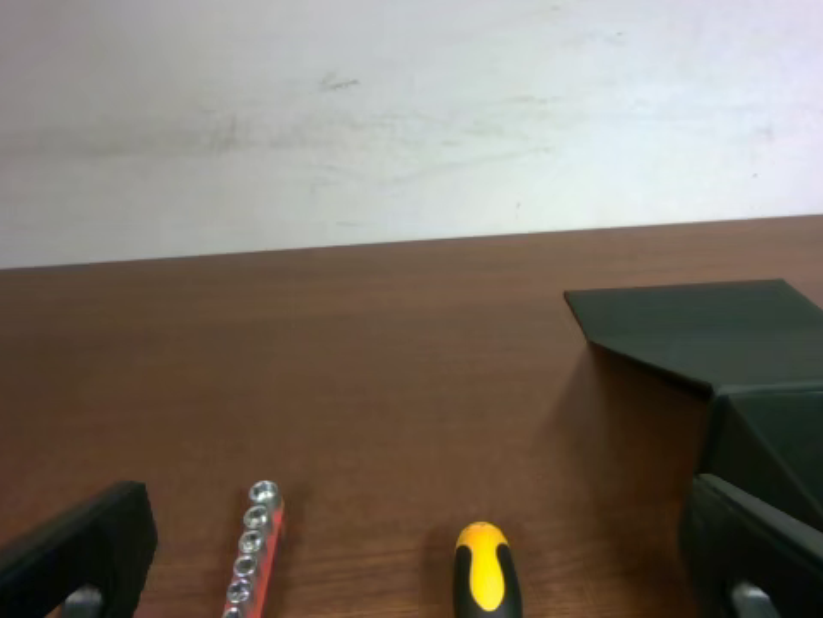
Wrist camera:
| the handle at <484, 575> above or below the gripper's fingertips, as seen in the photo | below |
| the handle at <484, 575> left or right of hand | right |
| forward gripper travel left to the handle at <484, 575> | 9 cm |
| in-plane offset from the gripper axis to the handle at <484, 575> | right by 3 cm, then down by 13 cm |
